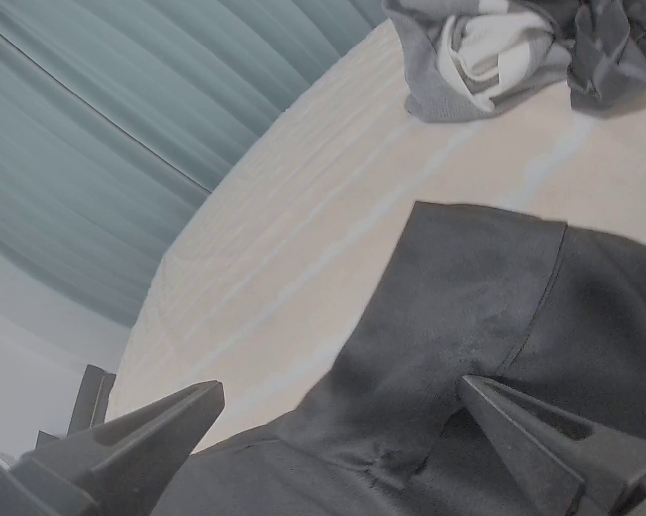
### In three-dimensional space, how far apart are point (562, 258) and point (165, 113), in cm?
151.8

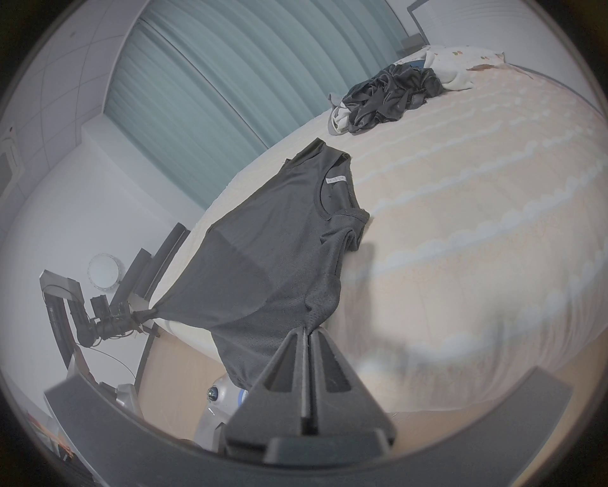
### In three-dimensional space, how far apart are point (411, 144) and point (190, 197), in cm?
295.7

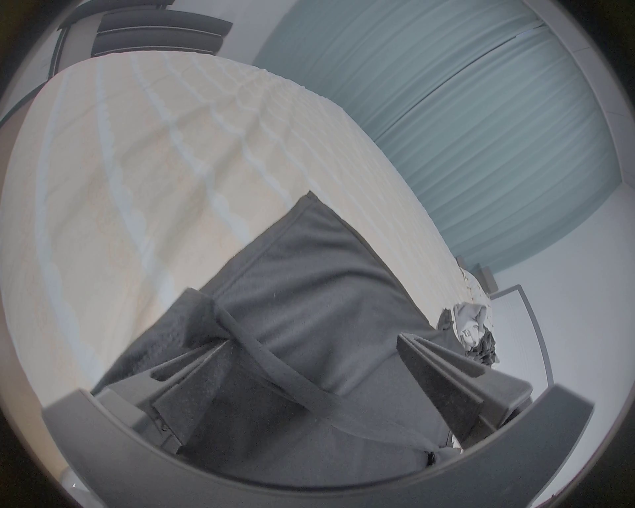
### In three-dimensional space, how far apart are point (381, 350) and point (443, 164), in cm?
157.0

